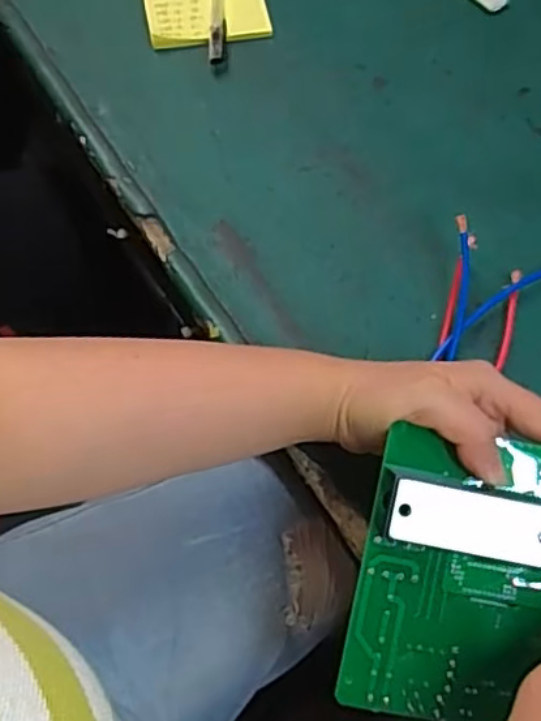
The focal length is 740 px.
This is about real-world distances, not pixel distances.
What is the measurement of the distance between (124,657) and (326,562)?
13.6 centimetres

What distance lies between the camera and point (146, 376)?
376 mm

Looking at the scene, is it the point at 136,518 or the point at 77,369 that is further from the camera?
the point at 136,518

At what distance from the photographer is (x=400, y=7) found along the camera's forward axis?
60.0 cm

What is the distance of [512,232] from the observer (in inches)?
19.82

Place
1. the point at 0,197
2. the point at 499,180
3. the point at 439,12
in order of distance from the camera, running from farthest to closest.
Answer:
the point at 0,197 > the point at 439,12 > the point at 499,180

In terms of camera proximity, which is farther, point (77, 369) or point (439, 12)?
point (439, 12)

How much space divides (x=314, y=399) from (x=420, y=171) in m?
0.229

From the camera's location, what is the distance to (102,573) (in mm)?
483

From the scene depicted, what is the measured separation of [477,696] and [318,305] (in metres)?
0.242

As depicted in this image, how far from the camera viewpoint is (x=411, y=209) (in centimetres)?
51.1

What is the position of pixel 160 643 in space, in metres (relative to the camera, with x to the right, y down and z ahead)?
(-0.067, 0.173, 0.471)

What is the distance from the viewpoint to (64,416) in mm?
360

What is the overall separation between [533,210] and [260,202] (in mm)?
193

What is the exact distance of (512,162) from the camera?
53.5 cm

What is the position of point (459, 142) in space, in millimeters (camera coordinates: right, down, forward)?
(141, -162, 539)

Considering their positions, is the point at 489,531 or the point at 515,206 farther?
the point at 515,206

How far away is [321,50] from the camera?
583 mm

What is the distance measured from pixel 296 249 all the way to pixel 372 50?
0.646 ft

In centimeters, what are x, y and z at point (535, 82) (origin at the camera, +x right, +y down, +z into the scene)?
(20.8, -21.9, 56.6)

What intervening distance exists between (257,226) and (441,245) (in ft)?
0.415

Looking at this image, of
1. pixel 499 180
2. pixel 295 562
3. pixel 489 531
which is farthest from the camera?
pixel 499 180

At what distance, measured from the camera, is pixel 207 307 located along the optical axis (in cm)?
48.2
